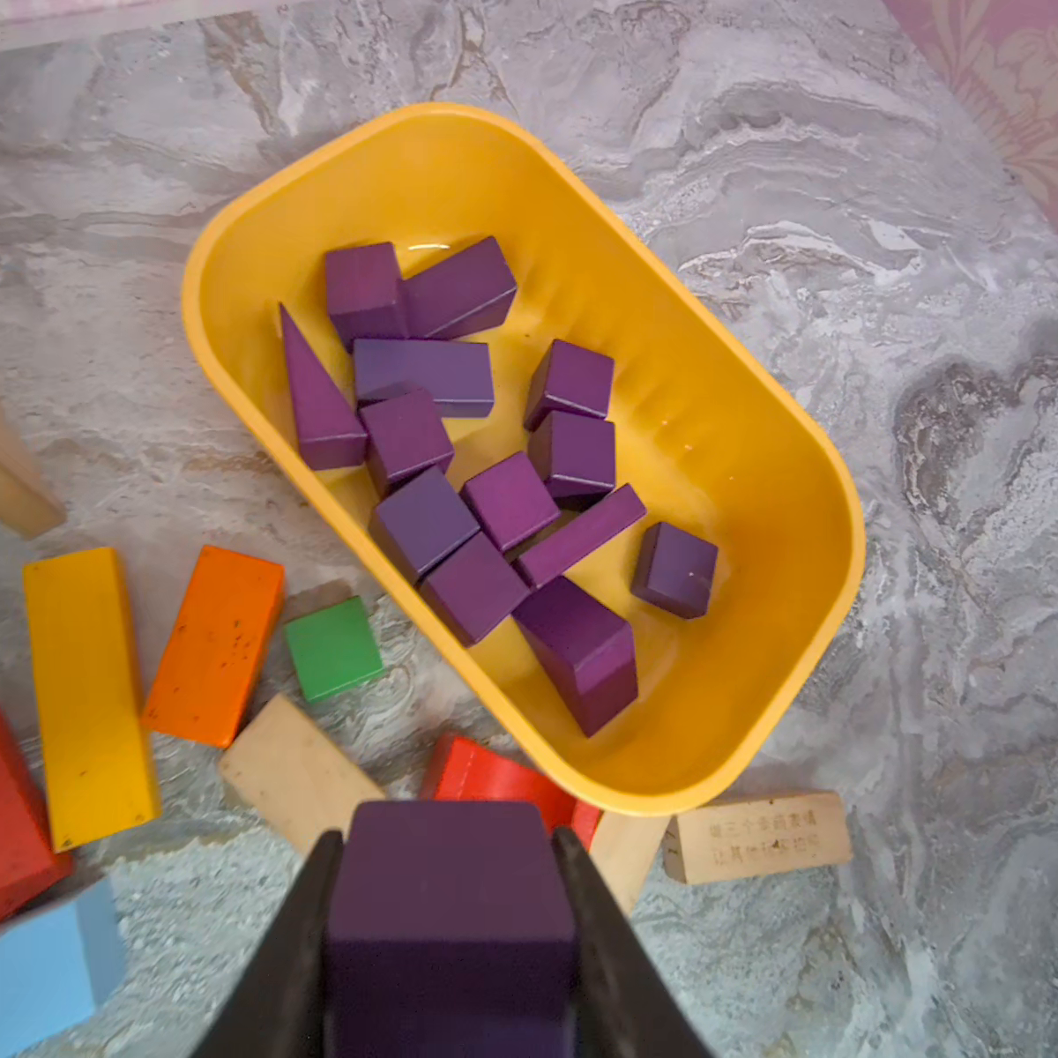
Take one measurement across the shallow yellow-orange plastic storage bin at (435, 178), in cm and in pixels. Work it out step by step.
Physical size ≈ 24.5 cm
Edge pixels: (300, 160), (780, 715)
Apparent size = √((780 - 300)² + (715 - 160)²) = 734 px
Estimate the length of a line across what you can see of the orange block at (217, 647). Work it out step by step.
Physical size ≈ 3.1 cm
Edge pixels: (172, 632), (261, 663)
Apparent size = √((261 - 172)² + (663 - 632)²) = 94 px
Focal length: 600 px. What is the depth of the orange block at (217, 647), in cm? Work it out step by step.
Distance = focal length × physical size / apparent size = 600 × 3.1 / 94 = 19.8 cm
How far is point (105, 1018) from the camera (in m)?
0.189
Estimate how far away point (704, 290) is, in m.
0.326
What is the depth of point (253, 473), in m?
0.248
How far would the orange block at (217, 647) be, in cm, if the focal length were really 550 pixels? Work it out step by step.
Distance = focal length × physical size / apparent size = 550 × 3.1 / 94 = 18.1 cm
